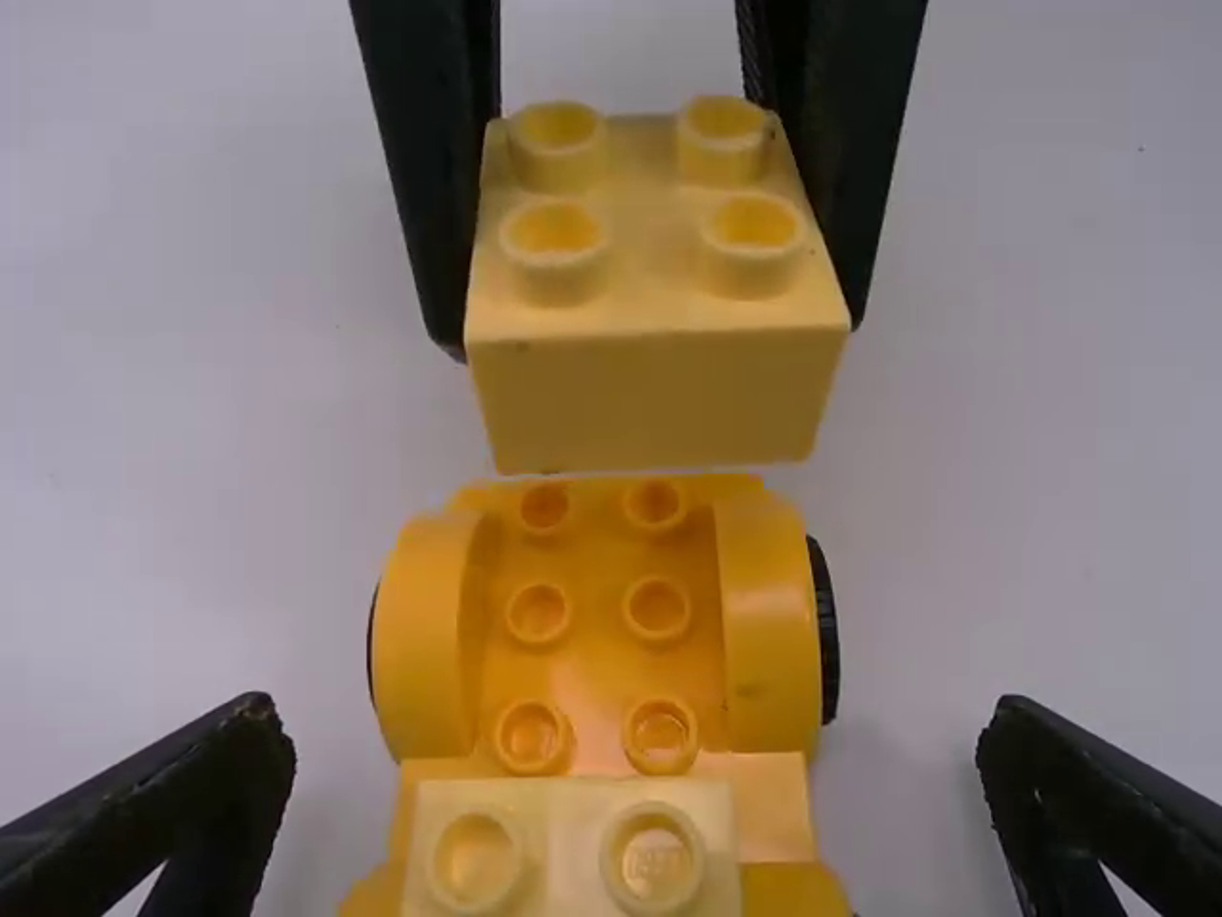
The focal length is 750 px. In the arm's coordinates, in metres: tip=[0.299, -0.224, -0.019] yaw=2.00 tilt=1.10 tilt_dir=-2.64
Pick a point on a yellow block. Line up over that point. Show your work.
Yellow block: at (650, 392)
Spot straight below the gripper: (631, 736)
Error right in the picture: about 0.009 m
Error up in the picture: about 0.017 m
Picture right, in the arm's axes = (cos(yaw), sin(yaw)) = (cos(2.00), sin(2.00)) = (-0.416, 0.909)
Picture up, in the arm's axes = (-sin(yaw), cos(yaw)) = (-0.909, -0.416)
Move = error right * picture right + error up * picture up = 0.009 * (-0.416, 0.909) + 0.017 * (-0.909, -0.416) = (-0.019, 0.001) m
Goal = tip + move = (0.299, -0.224) + (-0.019, 0.001) = (0.280, -0.223) m
Distance to move = sqrt((-0.019)^2 + 0.001^2) = 0.019 m
Lined up already (within 0.02 m)? 0.019 < 0.02, so yes
